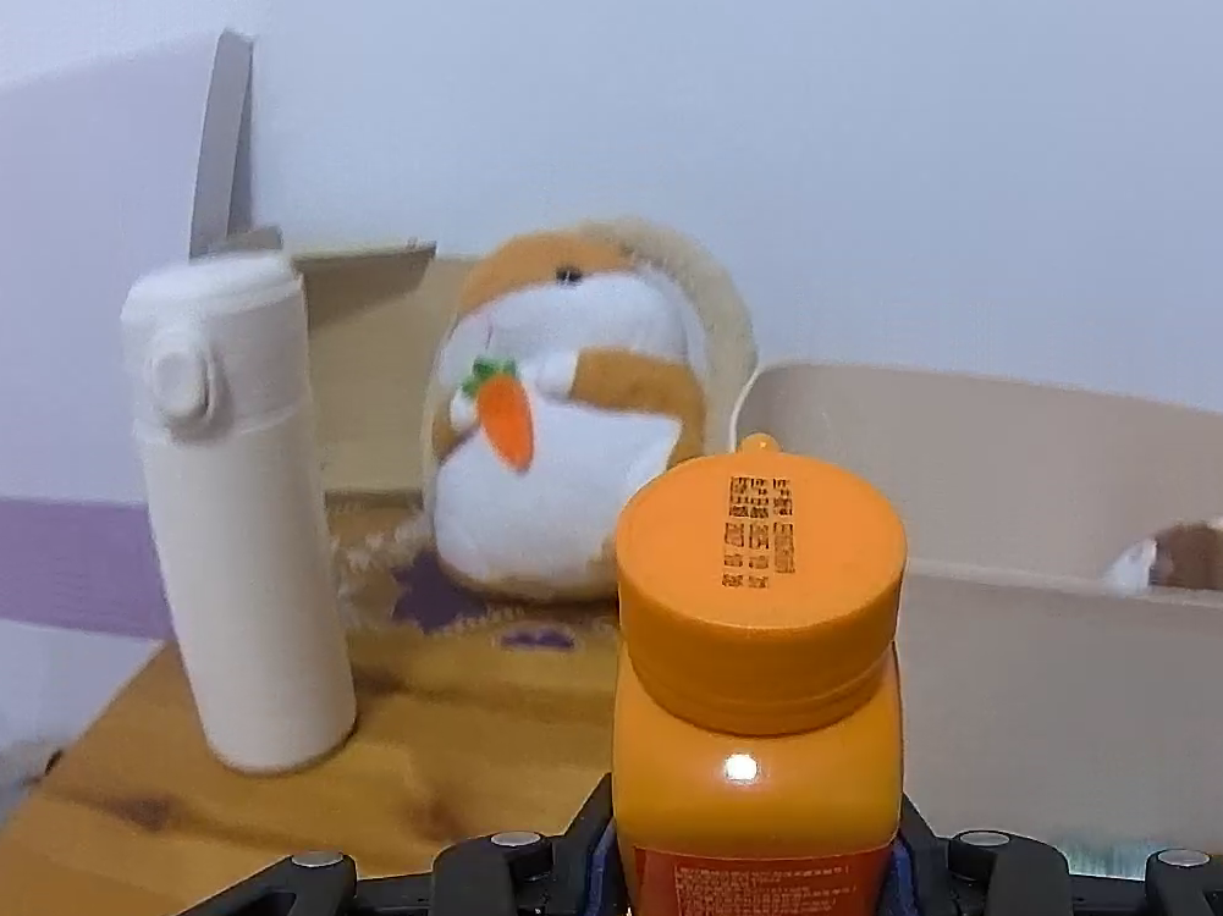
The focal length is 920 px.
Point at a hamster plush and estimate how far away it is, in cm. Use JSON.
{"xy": [594, 362], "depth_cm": 36.6}
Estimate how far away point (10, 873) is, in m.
0.231
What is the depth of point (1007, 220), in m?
0.488
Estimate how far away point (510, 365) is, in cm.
36.7
